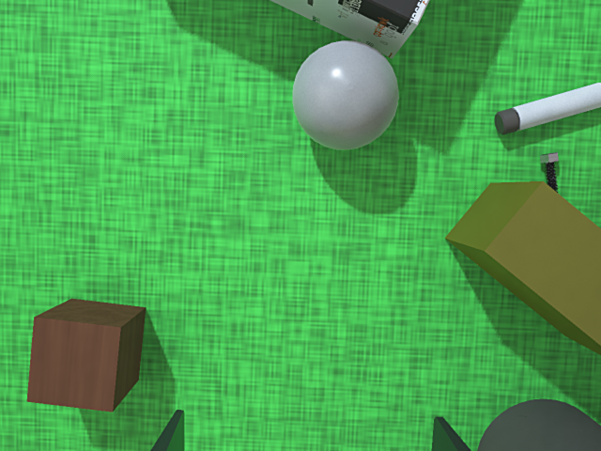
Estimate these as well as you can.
the bolt at x=550, y=168–the marker at x=563, y=104 distance - 3.6 cm
the cube at x=85, y=354 depth value - 26.8 cm
the block at x=569, y=272 range from camera - 24.9 cm
